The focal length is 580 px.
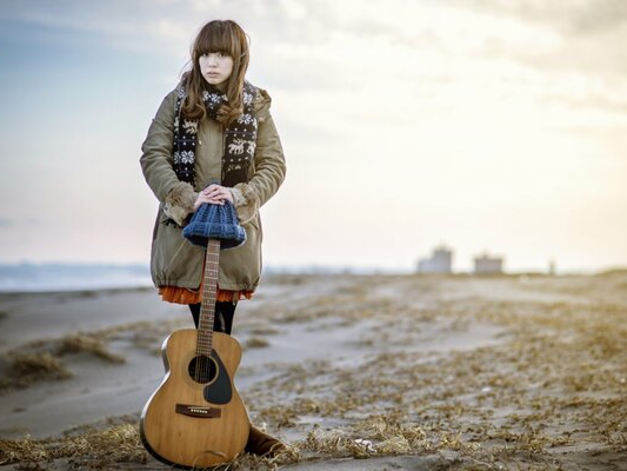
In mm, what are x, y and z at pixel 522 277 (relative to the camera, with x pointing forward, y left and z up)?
(30085, -10846, -2162)

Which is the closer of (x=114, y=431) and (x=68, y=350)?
(x=114, y=431)

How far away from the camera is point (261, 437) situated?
3394 mm

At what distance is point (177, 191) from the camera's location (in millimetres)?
3251

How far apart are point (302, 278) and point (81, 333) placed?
22.8 m

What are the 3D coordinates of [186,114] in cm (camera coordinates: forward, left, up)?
(340, 74, 70)

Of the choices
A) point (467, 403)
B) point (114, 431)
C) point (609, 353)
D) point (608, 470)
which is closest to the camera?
point (608, 470)

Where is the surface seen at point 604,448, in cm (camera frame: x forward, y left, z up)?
(339, -170, -124)

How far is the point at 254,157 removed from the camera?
3651 mm

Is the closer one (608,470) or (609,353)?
(608,470)

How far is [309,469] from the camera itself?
3.13m

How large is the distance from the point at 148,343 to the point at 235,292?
273 inches

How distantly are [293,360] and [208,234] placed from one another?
573cm

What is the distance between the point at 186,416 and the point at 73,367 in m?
5.87

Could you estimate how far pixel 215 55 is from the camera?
344cm

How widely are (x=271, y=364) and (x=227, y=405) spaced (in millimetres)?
5110

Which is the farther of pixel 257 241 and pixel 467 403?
pixel 467 403

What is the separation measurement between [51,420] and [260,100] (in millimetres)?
4319

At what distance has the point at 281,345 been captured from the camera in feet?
31.9

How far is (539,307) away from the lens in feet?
46.7

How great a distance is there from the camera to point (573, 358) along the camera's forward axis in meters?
7.36

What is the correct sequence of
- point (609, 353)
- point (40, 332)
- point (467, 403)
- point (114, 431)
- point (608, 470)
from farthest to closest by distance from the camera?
point (40, 332), point (609, 353), point (467, 403), point (114, 431), point (608, 470)

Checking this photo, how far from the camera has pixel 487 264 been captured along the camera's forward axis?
45.3 metres
